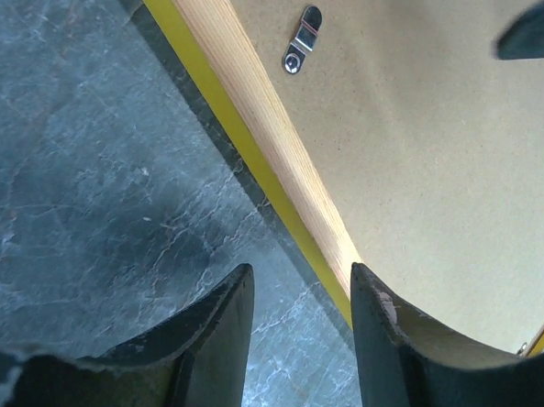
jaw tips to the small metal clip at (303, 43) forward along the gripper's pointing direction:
0.052 m
